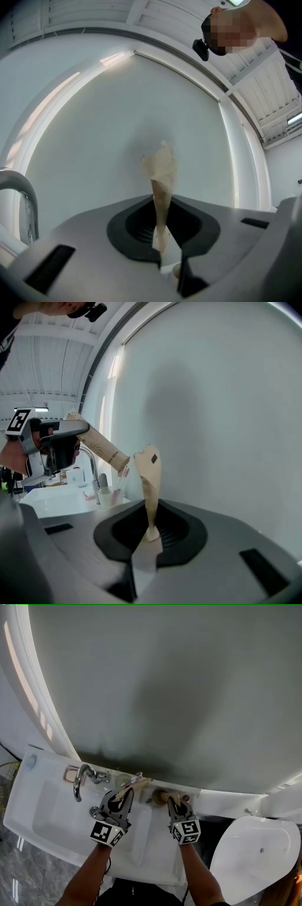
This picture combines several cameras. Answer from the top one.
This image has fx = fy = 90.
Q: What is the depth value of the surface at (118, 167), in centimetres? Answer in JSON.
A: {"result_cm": 36.2}
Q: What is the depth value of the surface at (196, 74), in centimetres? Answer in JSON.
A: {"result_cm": 101.3}
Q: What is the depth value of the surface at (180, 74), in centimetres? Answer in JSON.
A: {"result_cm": 104.2}
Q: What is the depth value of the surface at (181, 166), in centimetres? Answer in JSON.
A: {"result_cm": 48.3}
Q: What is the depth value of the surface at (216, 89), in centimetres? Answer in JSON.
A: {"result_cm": 111.0}
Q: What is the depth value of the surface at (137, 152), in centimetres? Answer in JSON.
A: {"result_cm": 41.4}
